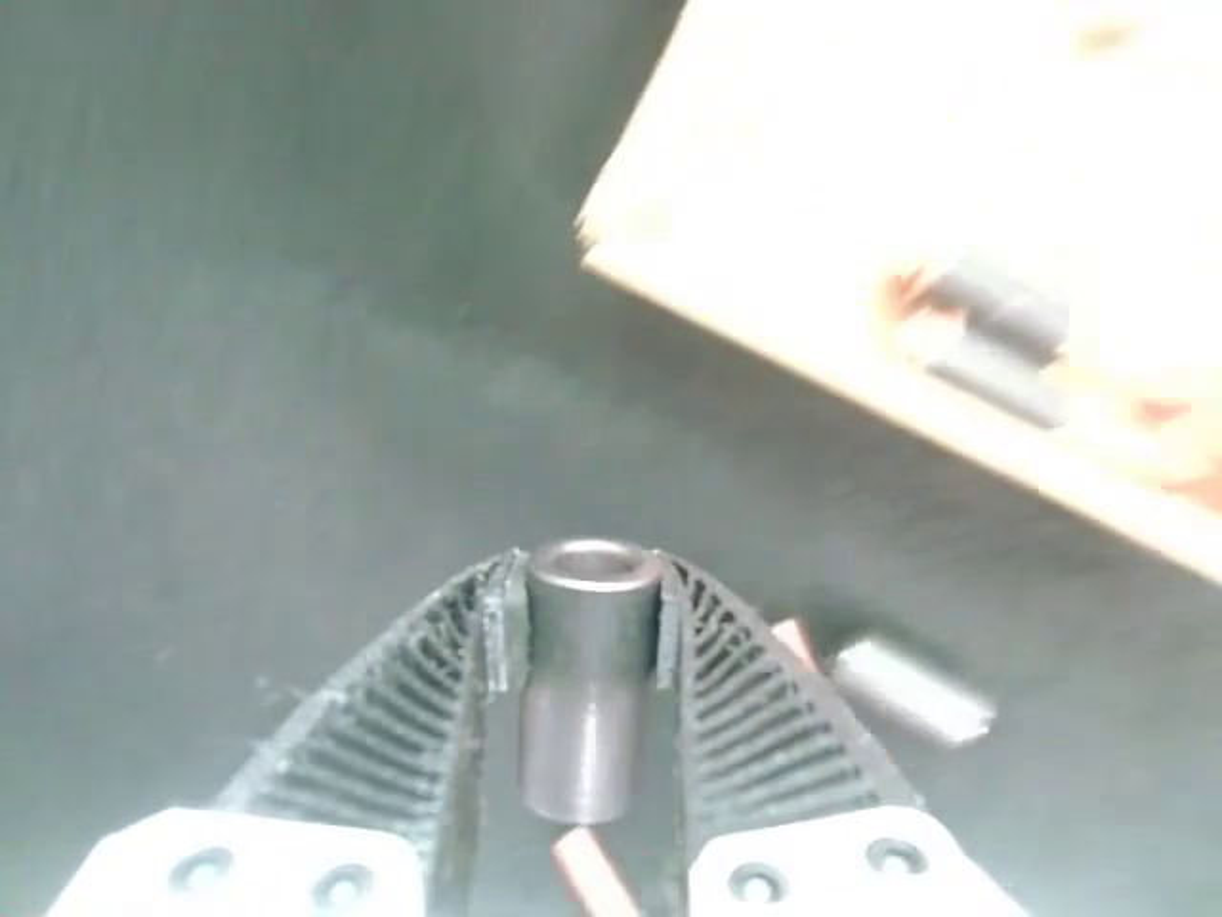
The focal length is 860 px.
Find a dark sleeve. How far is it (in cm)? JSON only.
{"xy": [577, 690], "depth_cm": 12.0}
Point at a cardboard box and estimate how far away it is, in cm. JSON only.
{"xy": [802, 230], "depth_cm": 21.9}
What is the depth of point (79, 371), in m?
0.263
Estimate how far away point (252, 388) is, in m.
0.253
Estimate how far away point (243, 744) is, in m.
0.265
